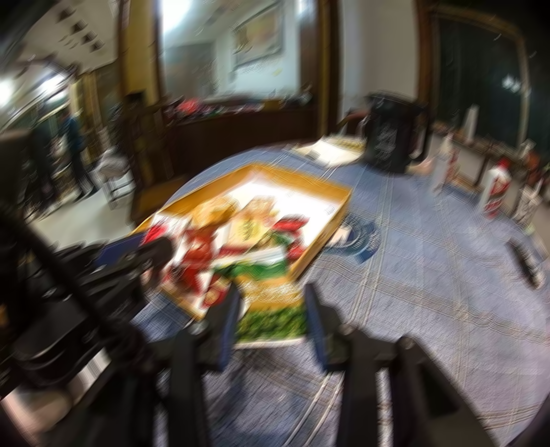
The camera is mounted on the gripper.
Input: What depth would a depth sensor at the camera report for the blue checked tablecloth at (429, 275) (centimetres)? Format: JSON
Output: {"answer_cm": 24.2}
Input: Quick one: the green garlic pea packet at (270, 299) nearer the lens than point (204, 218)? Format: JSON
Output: {"answer": true}
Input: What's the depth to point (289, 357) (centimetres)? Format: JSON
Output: {"answer_cm": 17.4}
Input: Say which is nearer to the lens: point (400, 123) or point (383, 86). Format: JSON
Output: {"answer": "point (400, 123)"}
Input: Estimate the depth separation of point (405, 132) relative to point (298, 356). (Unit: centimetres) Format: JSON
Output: {"answer_cm": 27.7}
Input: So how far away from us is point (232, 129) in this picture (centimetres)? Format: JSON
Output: {"answer_cm": 128.9}
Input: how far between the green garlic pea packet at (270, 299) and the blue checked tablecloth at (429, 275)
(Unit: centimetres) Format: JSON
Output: {"answer_cm": 26.7}
